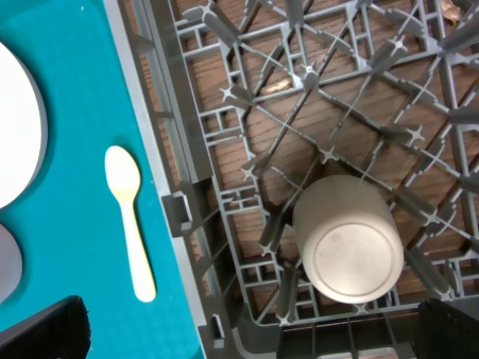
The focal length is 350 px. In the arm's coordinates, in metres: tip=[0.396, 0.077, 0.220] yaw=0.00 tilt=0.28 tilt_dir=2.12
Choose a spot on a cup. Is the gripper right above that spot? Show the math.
Cup: at (348, 239)
Spot straight below the gripper: (288, 184)
Gap right in the image ≈ 0.039 m
Gap up in the image ≈ -0.011 m
Image right, in the arm's axes = (cos(yaw), sin(yaw)) = (cos(0.00), sin(0.00)) = (1.000, 0.000)
Image up, in the arm's axes = (-sin(yaw), cos(yaw)) = (0.000, 1.000)
Move = gap right · image right + gap up · image up = 0.039 · (1.000, 0.000) + (-0.011) · (0.000, 1.000) = (0.039, -0.011) m
New position = tip + move = (0.396, 0.077) + (0.039, -0.011) = (0.435, 0.066) m
Distance to move = √(0.039² + (-0.011)²) = 0.041 m
Lined up (within 0.02 m)? 0.041 ≥ 0.02, so no
